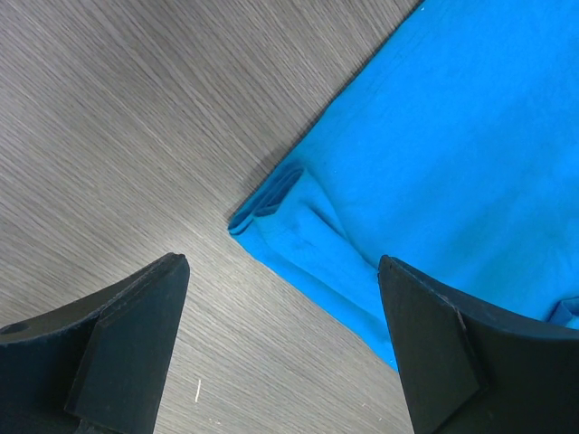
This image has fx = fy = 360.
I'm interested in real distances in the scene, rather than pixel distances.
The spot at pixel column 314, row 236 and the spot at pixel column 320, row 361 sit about 132 mm from each other.
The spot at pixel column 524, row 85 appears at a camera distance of 285 mm.
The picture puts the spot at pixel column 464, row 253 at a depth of 326 mm.
